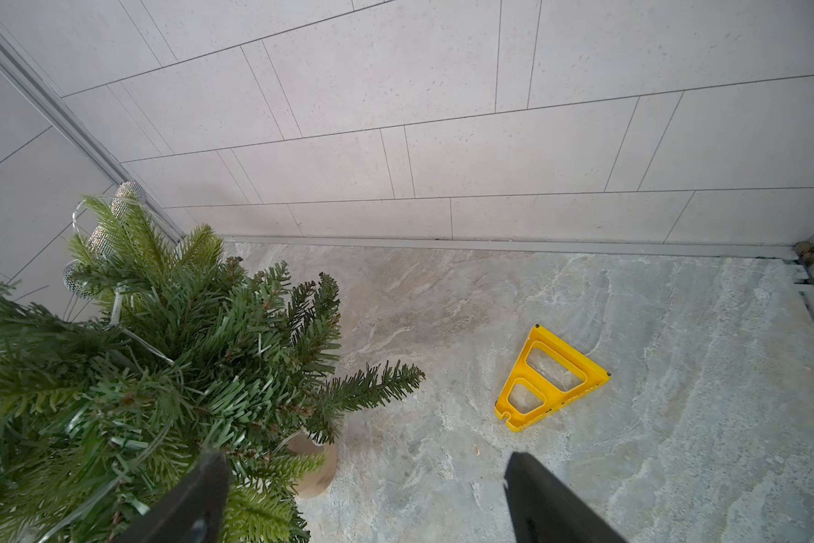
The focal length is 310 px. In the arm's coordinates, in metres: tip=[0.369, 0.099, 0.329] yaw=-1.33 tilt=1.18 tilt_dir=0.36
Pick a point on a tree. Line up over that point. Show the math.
Tree: pixel (89, 409)
Spot straight below the gripper: (447, 540)
Offset right in the image: about -0.134 m
Offset up in the image: about 0.028 m
Image right, in the arm's axes = (cos(yaw), sin(yaw)) = (cos(-1.33), sin(-1.33)) = (0.238, -0.971)
Image up, in the arm's axes = (-sin(yaw), cos(yaw)) = (0.971, 0.238)
Move = offset right * image right + offset up * image up = -0.134 * (0.238, -0.971) + 0.028 * (0.971, 0.238) = (-0.005, 0.137) m
Target = tip + move = (0.369, 0.099) + (-0.005, 0.137) = (0.364, 0.236) m
Length of the move = sqrt((-0.005)^2 + 0.137^2) = 0.137 m
Lined up before the move (within 0.02 m)? 0.137 >= 0.02, so no
